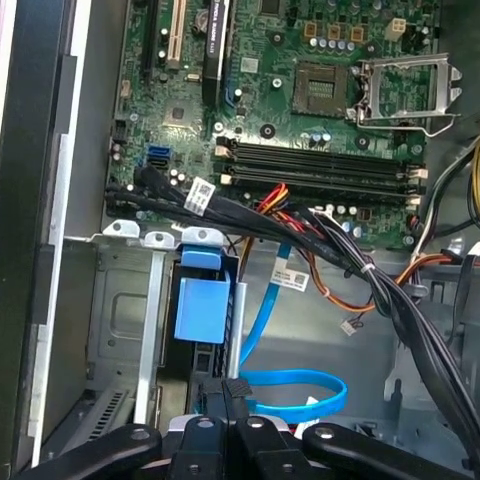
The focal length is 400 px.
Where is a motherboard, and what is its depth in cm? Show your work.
Pixel: (250, 95)
Opposite edges: (118, 85), (430, 127)
Size in pixels = √((430 − 118)² + (127 − 85)²) = 315 px
Physical size ≈ 23.8 cm
Depth = focal length × physical size ÷ size in pixels = 400 × 23.8 ÷ 315 = 30.2 cm
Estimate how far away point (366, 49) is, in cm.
31.1
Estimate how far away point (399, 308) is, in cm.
23.7
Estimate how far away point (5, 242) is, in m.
0.15
